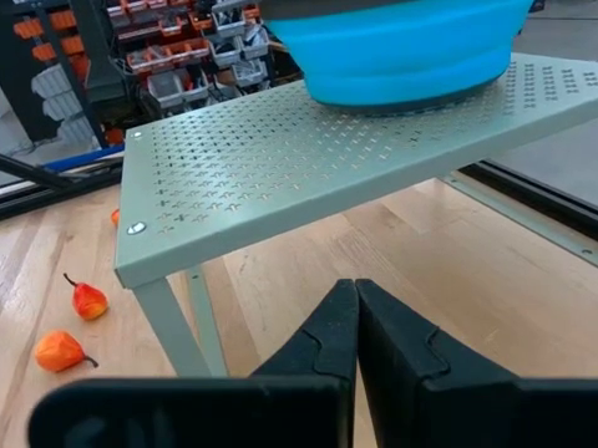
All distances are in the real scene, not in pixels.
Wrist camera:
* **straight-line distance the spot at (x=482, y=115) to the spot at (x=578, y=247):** 18.7 cm
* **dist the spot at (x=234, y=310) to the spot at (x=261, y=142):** 16.7 cm
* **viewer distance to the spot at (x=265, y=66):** 235.2 cm
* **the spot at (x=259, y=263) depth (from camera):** 41.3 cm
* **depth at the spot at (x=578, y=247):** 33.1 cm
